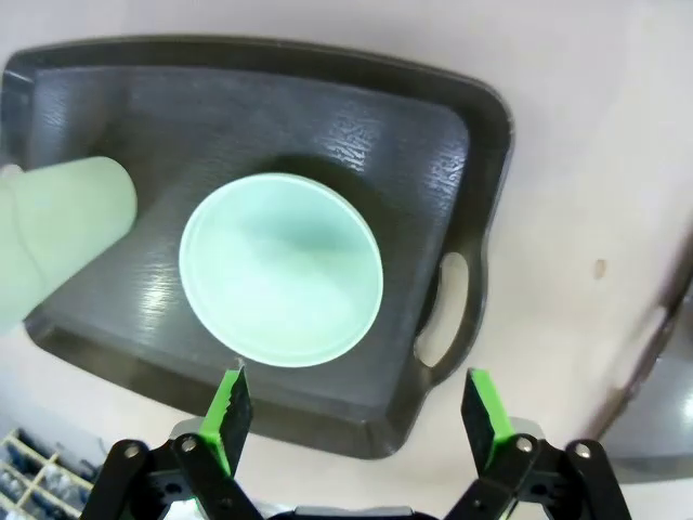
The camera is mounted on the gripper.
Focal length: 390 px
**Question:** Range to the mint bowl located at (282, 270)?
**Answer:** 0.255 metres

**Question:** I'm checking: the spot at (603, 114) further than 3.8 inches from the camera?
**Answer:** yes

